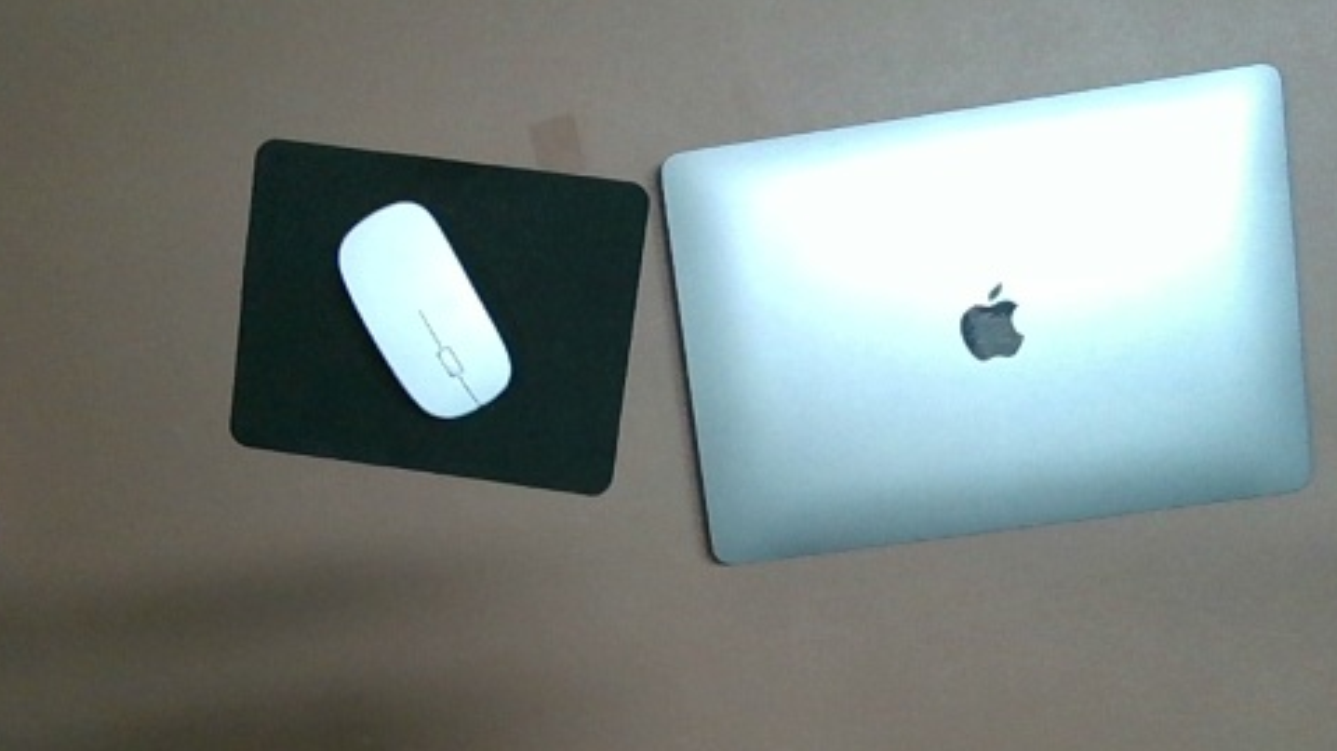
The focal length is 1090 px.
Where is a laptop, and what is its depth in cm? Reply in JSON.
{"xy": [1006, 316], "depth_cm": 53.9}
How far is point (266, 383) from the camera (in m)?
0.573
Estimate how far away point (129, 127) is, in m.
0.563
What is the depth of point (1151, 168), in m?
0.527
